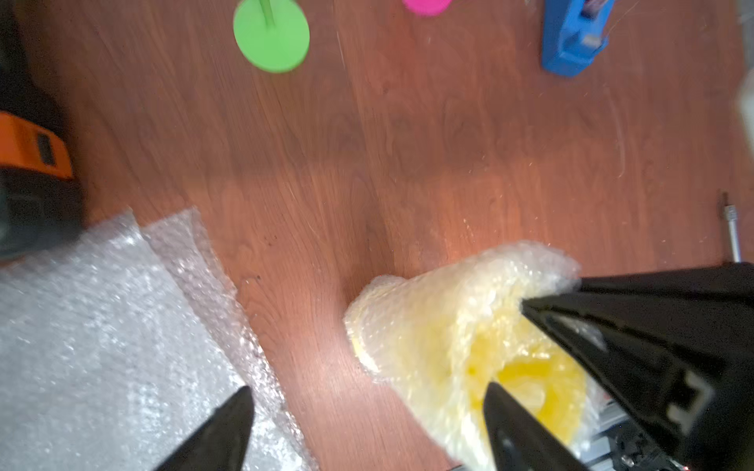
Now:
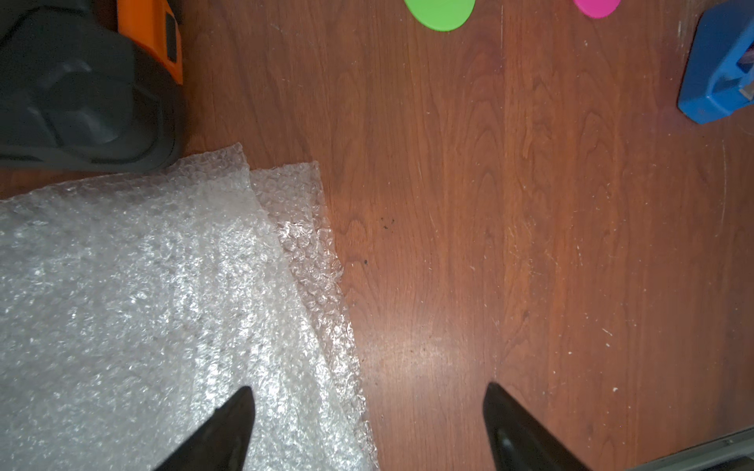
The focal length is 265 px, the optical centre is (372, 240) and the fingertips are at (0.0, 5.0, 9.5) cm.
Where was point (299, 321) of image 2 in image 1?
[201, 337]
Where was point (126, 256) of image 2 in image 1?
[53, 314]
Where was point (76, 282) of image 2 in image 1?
[23, 340]
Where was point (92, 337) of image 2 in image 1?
[44, 379]
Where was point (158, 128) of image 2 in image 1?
[42, 219]
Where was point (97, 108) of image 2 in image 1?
out of view
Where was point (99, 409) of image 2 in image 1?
[60, 432]
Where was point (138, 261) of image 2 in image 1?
[63, 316]
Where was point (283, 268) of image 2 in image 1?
[179, 297]
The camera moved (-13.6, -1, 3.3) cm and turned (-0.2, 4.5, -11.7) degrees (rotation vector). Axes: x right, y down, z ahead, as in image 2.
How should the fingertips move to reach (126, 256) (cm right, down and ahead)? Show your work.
In image 1: (53, 314)
Lens distortion: small
Corrected for the turn = (53, 314) rotated by (0.2, -4.5, 11.7) degrees = (-13, 245)
Shift in x = -13 − 126 = -139 px
Pixels from centre = -13 − 372 = -385 px
Depth = (focal length × move right − pixels from centre × move ahead) / shift = (265 × (-13.6) − (-385) × 3.3) / (-139) = (-3604 − (-1270.5)) / (-139) = -2333.5 / (-139) = 16.8 cm
Right of the camera ≈ -15.7 cm
Down from the camera ≈ 0.9 cm
Offset = (right, down, depth) − fingertips = (-15.7, 0.9, 16.8) − (0.0, 5.0, 9.5) = (-15.7, -4.1, 7.3) cm
Is that point where the fingertips would close? no
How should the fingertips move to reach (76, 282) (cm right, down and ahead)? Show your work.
In image 1: (23, 340)
Lens distortion: small
Corrected for the turn = (23, 340) rotated by (0.2, -4.5, 11.7) degrees = (-56, 267)
Shift in x = -56 − 76 = -132 px
Pixels from centre = -56 − 372 = -428 px
Depth = (focal length × move right − pixels from centre × move ahead) / shift = (265 × (-13.6) − (-428) × 3.3) / (-132) = (-3604 − (-1412.4)) / (-132) = -2191.6 / (-132) = 16.6 cm
Right of the camera ≈ -18.6 cm
Down from the camera ≈ 2.4 cm
Offset = (right, down, depth) − fingertips = (-18.6, 2.4, 16.6) − (0.0, 5.0, 9.5) = (-18.6, -2.6, 7.1) cm
Is that point where the fingertips would close? no
